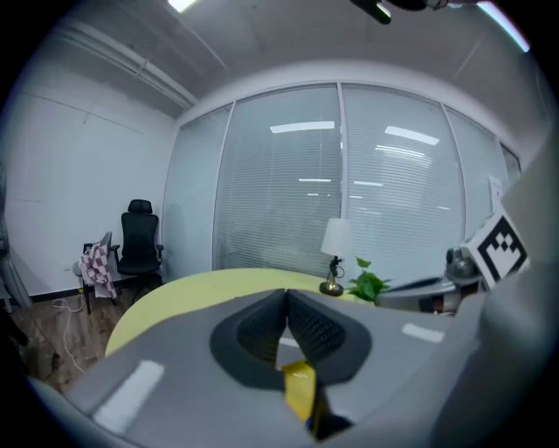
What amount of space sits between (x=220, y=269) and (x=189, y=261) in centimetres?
47.9

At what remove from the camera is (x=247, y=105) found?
1.089 m

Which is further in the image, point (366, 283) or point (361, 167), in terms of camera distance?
point (361, 167)

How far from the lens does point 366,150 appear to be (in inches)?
30.33

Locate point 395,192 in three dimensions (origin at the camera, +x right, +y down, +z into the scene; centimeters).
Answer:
(76.5, -21.2, 71.4)

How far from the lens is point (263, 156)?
1013 millimetres

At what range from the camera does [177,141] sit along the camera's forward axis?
1.435 metres

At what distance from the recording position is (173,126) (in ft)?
4.898

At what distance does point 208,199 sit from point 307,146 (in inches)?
39.84

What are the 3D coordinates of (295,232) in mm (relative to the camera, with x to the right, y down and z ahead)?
(99, 62, 923)

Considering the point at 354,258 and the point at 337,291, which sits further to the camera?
the point at 354,258

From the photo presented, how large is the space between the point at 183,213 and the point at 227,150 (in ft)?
2.801

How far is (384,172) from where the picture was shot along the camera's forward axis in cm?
73.5

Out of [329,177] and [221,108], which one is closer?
[329,177]

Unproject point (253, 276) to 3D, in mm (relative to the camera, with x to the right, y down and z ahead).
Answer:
(-163, 312, 730)

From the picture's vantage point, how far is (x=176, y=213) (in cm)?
133.6

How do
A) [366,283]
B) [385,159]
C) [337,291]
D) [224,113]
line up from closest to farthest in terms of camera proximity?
[366,283]
[337,291]
[385,159]
[224,113]

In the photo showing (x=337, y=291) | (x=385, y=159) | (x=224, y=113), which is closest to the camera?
(x=337, y=291)

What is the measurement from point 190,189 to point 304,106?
4.612ft

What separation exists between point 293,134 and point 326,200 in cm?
60.3

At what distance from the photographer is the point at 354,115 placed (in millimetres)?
786

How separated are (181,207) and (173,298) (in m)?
1.280

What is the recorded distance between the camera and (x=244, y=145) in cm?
107.3
